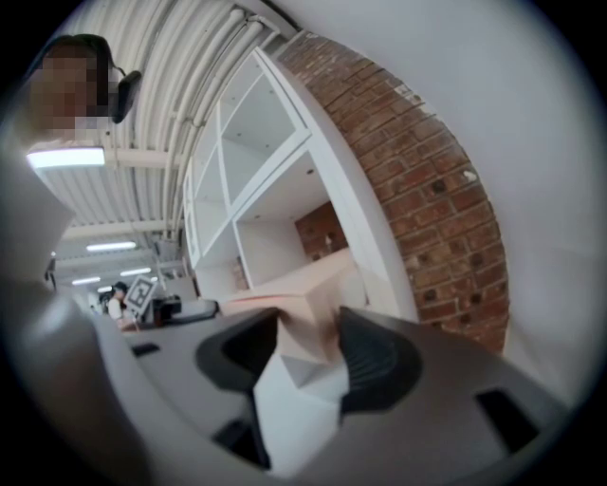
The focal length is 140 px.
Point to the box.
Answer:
[303, 285]

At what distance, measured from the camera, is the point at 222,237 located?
0.450 meters

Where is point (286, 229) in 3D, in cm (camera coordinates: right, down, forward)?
(-6.5, -3.3, 47.0)

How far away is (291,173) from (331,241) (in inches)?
13.42

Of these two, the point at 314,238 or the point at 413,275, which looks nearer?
the point at 413,275

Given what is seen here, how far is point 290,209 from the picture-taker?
1.274 ft

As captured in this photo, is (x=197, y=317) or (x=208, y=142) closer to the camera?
(x=197, y=317)

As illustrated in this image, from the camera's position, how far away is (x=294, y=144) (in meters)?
0.200

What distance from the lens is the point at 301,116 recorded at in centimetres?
19.1

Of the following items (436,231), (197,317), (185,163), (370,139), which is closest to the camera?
(197,317)

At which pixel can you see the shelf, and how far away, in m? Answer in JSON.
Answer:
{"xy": [285, 160], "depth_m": 0.218}

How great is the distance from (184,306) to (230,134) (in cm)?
52.6

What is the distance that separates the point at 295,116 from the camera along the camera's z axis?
19.5 centimetres

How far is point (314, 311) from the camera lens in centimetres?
10.2

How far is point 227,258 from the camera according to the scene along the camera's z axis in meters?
0.813

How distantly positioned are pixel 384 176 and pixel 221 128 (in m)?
0.593

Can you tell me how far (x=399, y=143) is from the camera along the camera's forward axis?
0.351m

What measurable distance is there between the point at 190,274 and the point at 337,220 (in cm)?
320.8

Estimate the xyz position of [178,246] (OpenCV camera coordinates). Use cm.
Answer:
(-335.8, 19.2, 302.6)
